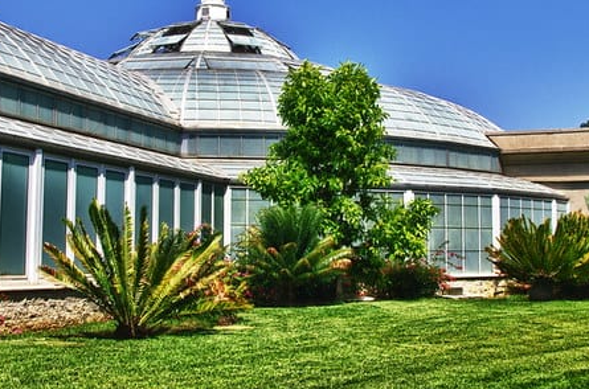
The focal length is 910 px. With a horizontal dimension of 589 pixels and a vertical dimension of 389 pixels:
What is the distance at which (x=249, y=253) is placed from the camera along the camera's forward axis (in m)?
21.8

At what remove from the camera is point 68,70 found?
2667 centimetres

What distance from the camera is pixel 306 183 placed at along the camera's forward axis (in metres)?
22.8

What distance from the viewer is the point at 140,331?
14451mm

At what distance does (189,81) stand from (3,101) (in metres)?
11.5

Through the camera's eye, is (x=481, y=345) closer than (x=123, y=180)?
Yes

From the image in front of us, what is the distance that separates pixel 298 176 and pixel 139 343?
1018cm

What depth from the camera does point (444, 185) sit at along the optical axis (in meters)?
30.6

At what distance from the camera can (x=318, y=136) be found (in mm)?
23145

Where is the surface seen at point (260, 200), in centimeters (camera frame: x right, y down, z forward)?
(-107, 18, 2846)

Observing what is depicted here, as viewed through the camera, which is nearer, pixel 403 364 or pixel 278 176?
pixel 403 364

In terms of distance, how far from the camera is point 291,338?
14.2 m

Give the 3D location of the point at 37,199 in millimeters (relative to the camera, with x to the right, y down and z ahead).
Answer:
(-5042, 88, 17912)

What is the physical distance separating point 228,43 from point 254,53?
1887 millimetres

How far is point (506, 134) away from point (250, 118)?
12205 mm

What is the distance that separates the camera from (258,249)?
2137cm

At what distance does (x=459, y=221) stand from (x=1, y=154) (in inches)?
706

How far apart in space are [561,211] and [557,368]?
86.7 feet

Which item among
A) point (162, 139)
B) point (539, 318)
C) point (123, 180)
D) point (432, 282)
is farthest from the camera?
point (162, 139)

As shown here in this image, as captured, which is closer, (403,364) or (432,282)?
(403,364)

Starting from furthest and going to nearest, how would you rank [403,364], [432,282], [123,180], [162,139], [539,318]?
[162,139]
[432,282]
[123,180]
[539,318]
[403,364]

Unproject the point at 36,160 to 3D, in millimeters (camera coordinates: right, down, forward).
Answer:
(-5095, -669, 17975)

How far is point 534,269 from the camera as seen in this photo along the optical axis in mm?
23432
